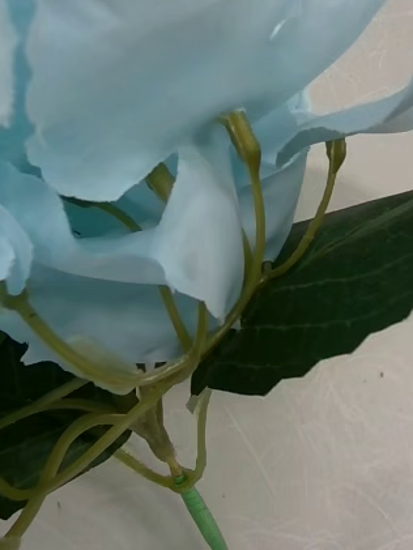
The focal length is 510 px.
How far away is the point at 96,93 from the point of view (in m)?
0.060

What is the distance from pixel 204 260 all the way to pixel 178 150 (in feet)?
0.050

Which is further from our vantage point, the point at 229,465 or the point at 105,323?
the point at 229,465

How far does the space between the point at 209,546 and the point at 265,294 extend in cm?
9.1

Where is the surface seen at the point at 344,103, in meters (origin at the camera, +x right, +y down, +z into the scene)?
(0.041, -0.051, 0.150)

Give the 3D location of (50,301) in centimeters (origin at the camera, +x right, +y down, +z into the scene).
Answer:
(-2.2, 0.4, 7.4)

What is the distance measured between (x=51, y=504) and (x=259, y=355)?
0.243 feet

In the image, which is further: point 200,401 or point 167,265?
point 200,401

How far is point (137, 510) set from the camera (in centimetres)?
13.3

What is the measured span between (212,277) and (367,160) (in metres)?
0.103

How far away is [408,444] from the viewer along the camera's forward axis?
0.555 feet

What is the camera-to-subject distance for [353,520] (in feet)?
0.532

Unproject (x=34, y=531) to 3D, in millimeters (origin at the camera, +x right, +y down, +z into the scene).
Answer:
(-41, 61, 123)

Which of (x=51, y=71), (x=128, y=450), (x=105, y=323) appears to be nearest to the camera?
(x=51, y=71)

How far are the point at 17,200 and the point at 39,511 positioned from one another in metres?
0.090

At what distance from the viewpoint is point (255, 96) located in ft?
0.238

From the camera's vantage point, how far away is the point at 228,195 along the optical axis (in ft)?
0.239

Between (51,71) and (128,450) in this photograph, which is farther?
(128,450)

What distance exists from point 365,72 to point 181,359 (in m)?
0.113

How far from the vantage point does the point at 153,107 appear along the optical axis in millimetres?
65

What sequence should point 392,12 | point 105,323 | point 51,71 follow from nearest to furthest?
1. point 51,71
2. point 105,323
3. point 392,12

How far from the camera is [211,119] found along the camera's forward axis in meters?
0.071

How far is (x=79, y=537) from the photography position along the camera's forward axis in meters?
0.128
